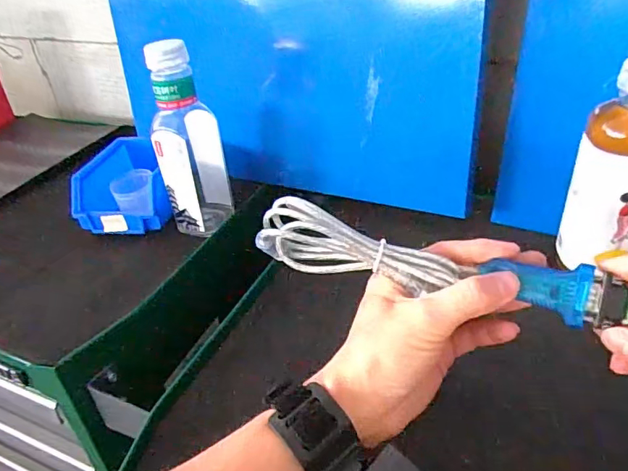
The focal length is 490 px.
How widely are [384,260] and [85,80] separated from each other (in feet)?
2.796

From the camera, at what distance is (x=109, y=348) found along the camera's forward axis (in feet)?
1.359

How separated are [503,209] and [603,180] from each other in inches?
4.68

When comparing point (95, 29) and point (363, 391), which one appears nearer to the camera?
point (363, 391)

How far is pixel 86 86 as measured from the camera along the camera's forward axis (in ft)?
3.061

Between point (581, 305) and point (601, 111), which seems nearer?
point (581, 305)

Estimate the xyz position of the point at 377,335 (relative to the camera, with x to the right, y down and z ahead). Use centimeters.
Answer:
(3.6, 5.7, 28.3)

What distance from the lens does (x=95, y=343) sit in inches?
15.87

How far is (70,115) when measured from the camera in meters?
1.009

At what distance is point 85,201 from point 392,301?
40.2 cm

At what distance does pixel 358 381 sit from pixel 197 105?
361 millimetres

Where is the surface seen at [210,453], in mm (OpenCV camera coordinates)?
(-55, 117, 258)

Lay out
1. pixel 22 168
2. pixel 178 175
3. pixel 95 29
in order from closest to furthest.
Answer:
pixel 178 175, pixel 22 168, pixel 95 29

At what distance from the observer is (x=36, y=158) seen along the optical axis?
76.4 centimetres

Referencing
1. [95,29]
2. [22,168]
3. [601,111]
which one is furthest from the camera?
[95,29]

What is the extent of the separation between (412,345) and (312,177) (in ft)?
1.163

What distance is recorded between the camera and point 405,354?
27.3 cm

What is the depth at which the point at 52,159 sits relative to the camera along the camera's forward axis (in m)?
0.752

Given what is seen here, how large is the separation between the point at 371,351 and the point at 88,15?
89.6 cm

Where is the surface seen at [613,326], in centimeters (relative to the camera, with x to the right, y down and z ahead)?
(16.2, 4.9, 27.8)

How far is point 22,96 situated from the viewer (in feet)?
3.009

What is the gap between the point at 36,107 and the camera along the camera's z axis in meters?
0.944

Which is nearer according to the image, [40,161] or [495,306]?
[495,306]
